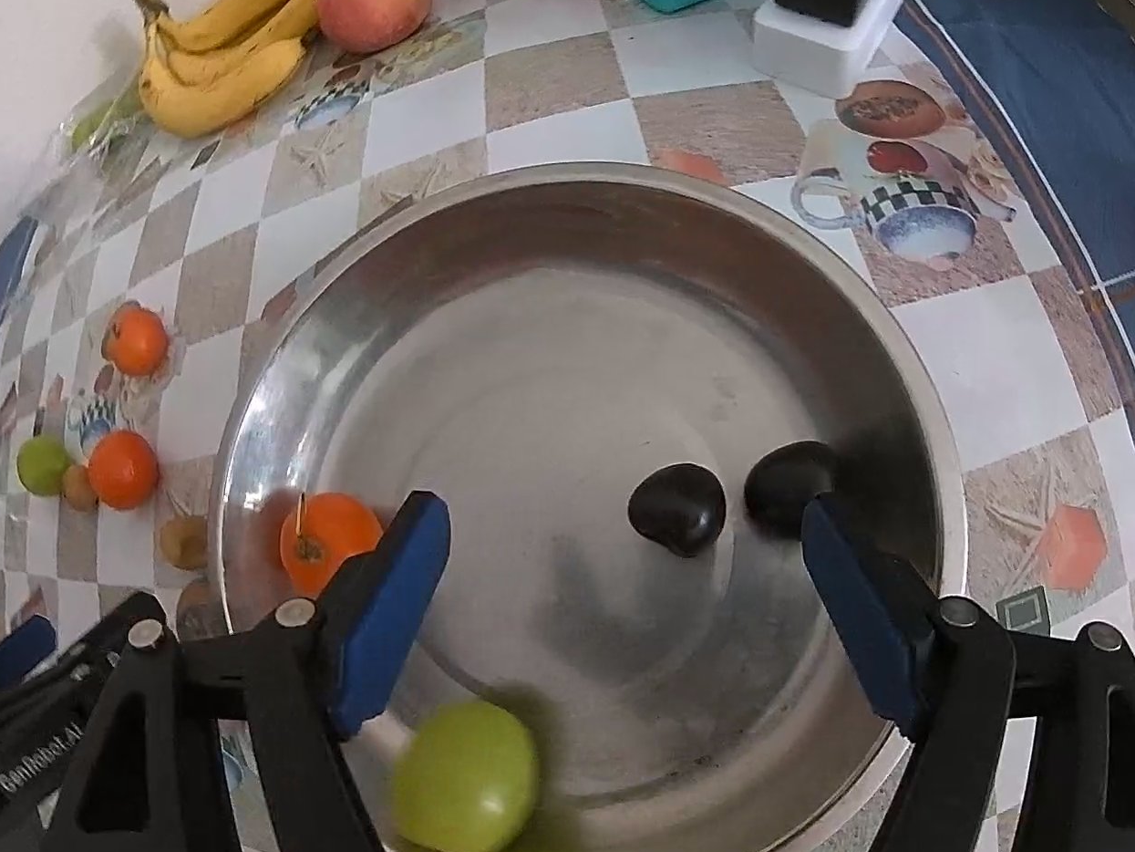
Suppose a bug flipped the camera feed horizontally. Would the green fruit at (465, 785) then show up to the left or right of the dark fruit at (677, 509)?
[a] right
[b] left
=> a
Does a band rising from the image's bottom edge touch the green fruit at (465, 785) before it touches the dark fruit at (677, 509)?
[a] yes
[b] no
=> a
A curtain drawn sideways across the camera's view hides the green fruit at (465, 785) sooner than the dark fruit at (677, 509). Was it drawn from the right or left?
[a] right
[b] left
=> b
If a loop walks image rows from top to bottom, which of the green fruit at (465, 785) or the dark fruit at (677, 509) does it hit first?
[a] the dark fruit
[b] the green fruit
=> a
